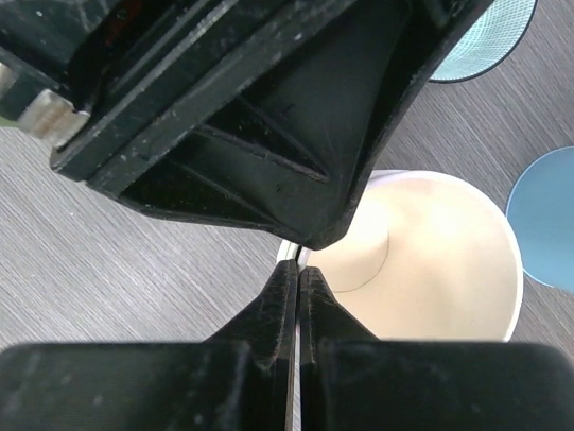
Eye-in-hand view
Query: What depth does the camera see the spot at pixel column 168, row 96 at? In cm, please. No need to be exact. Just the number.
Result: 6
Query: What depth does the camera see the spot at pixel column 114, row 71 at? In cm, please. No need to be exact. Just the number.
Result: 7
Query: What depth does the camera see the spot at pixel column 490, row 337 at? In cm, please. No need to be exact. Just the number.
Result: 16
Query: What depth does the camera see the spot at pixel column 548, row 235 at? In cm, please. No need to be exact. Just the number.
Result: 25
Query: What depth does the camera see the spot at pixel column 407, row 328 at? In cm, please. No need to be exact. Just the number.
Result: 19
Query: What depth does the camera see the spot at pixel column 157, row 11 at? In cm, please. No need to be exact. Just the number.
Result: 6
